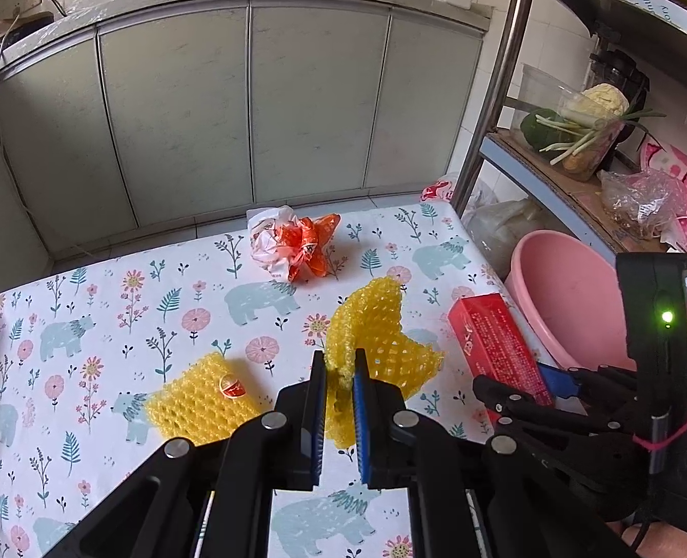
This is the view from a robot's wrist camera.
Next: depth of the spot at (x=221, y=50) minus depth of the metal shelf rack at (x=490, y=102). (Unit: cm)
About 12.2 centimetres.
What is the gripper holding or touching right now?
It is gripping a piece of yellow, bumpy, net-like material between its two black jaws.
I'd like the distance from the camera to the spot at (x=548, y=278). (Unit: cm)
Close to 38.1 centimetres.
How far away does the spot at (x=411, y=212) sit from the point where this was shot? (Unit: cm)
It's about 31.9 centimetres away.
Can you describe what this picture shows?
A black two-jawed gripper works over a table with a bear-and-flower print cover, where yellow textured pieces, a crumpled wrapper and a red box lie near a pink basin and a shelf holding vegetables.
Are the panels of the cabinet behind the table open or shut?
They are shut.
